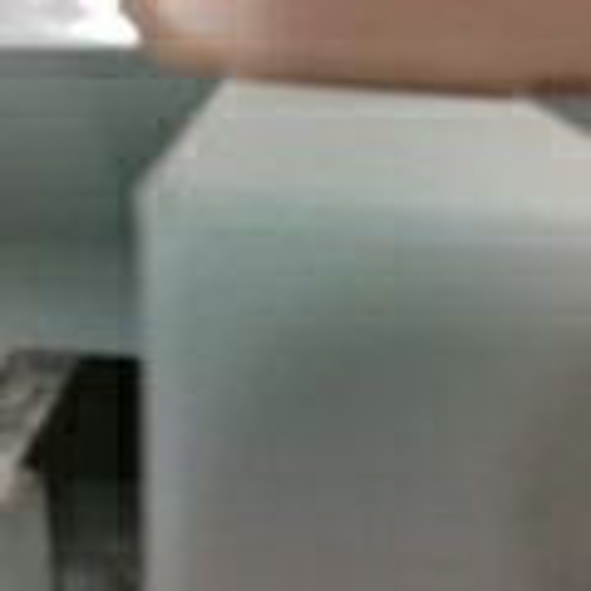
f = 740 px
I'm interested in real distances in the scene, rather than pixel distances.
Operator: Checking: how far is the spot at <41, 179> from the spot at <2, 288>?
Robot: 0.018 metres.
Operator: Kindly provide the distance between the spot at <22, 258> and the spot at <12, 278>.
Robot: 0.004 metres.
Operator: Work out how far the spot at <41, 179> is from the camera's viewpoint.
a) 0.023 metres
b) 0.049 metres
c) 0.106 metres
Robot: c
